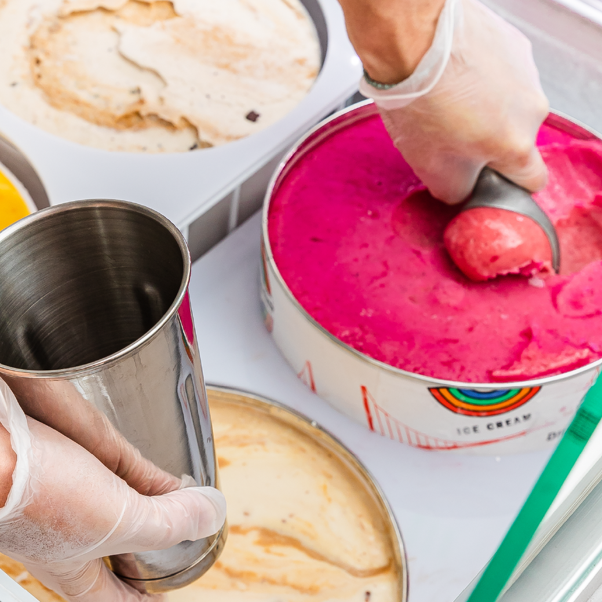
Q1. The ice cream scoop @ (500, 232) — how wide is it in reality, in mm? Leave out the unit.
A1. 58

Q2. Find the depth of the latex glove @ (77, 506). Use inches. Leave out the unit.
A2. 21.3

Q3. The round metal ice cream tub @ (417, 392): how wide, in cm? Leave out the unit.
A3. 21.0

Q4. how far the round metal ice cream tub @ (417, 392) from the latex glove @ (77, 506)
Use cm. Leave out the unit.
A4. 23.9

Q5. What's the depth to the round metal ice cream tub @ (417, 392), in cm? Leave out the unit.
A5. 71.0

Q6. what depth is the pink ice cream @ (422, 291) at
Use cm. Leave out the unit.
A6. 74.4

